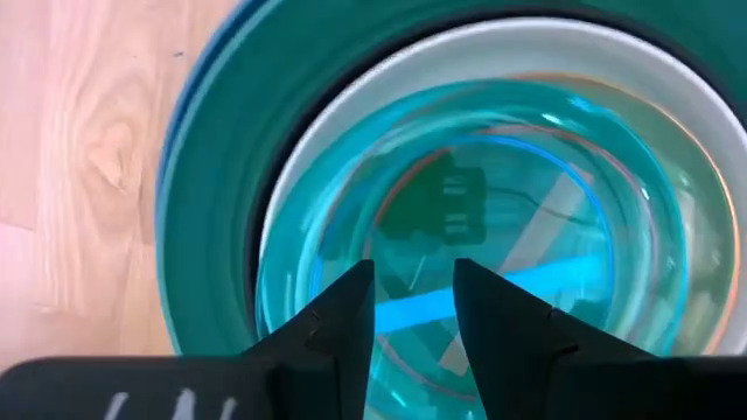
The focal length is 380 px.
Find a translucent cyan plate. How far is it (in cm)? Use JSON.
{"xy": [494, 173], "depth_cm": 14.7}
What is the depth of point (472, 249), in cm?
15.4
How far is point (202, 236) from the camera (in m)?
0.136
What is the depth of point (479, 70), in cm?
12.5
